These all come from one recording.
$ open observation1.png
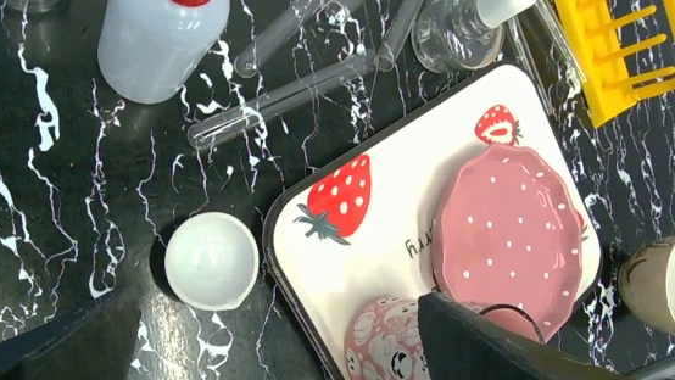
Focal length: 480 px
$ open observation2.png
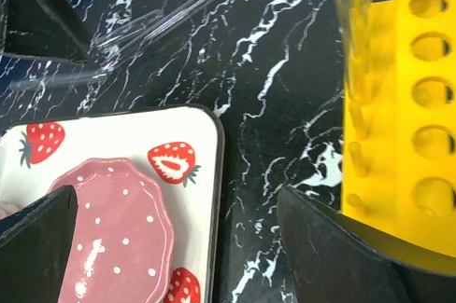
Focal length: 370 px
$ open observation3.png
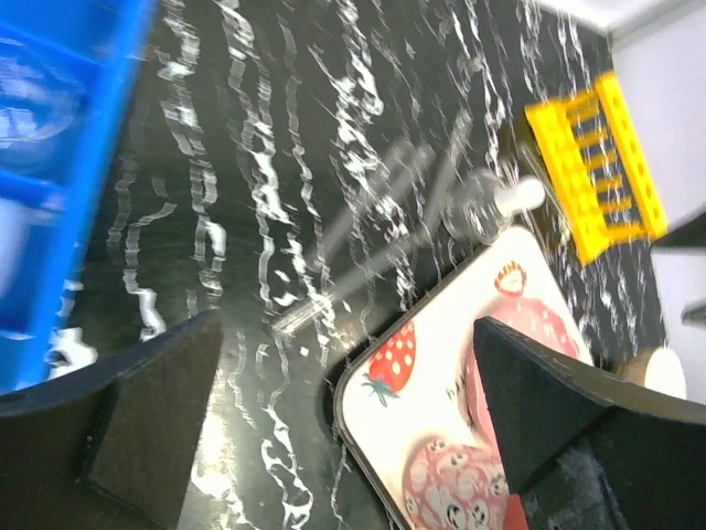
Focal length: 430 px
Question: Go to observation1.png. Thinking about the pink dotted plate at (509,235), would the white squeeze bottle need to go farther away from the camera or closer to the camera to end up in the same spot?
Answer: Farther

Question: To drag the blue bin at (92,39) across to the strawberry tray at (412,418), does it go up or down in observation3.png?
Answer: Down

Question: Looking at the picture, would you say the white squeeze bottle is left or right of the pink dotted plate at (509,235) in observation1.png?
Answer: Left

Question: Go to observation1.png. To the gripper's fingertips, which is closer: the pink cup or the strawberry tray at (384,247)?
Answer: The pink cup

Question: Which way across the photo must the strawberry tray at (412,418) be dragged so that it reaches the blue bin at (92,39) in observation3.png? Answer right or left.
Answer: Left

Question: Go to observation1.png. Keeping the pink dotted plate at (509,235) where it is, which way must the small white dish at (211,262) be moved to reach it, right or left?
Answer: Right

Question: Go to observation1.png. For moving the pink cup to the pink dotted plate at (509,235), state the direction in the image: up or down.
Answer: Up

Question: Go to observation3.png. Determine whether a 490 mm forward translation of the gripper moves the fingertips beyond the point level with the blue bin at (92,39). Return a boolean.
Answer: True

